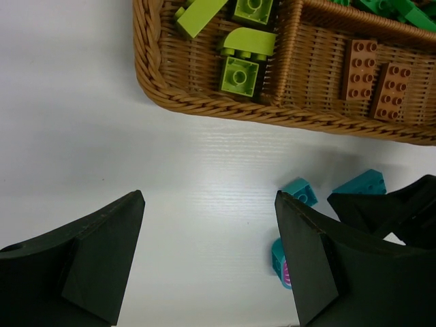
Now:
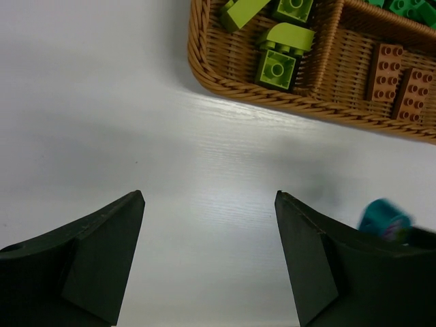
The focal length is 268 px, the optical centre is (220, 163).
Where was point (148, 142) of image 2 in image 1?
[112, 158]
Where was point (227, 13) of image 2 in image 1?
[178, 22]
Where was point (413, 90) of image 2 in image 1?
[390, 87]
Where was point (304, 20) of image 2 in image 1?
[265, 22]
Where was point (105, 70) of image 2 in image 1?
[59, 89]
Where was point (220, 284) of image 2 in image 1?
[202, 292]
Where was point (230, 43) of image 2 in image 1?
[189, 51]
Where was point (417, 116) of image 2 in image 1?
[395, 113]
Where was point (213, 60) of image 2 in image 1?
[173, 71]
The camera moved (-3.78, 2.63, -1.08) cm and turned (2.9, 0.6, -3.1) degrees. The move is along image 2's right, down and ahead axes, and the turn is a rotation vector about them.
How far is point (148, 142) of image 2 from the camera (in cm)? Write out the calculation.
In image 1: (112, 158)
Lens distortion: small
Without the rotation = (112, 158) rotated by (-2.9, -0.6, 3.1) degrees = (109, 166)
Disparity in x = 109 − 148 = -39 px
Pixels from centre = 109 − 220 = -111 px
Depth = (focal length × move right − pixels from centre × move ahead) ÷ disparity = (268 × (-3.78) − (-111) × (-1.08)) ÷ (-39) = (-1013.04 − 119.88) ÷ (-39) = -1132.92 ÷ (-39) = 29.0 cm
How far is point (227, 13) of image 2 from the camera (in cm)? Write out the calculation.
In image 1: (178, 22)
Lens distortion: small
Without the rotation = (178, 22) rotated by (-2.9, -0.6, 3.1) degrees = (183, 37)
Disparity in x = 183 − 227 = -44 px
Pixels from centre = 183 − 220 = -37 px
Depth = (focal length × move right − pixels from centre × move ahead) ÷ disparity = (268 × (-3.78) − (-37) × (-1.08)) ÷ (-44) = (-1013.04 − 39.96) ÷ (-44) = -1053 ÷ (-44) = 23.9 cm
